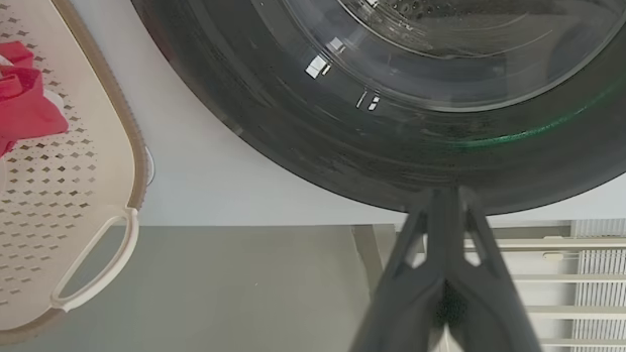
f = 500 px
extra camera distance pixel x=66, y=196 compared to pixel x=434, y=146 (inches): 3.6
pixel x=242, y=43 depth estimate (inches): 16.9
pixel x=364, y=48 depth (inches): 17.8
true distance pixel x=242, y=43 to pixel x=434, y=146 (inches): 7.6
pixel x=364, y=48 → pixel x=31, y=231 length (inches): 14.6
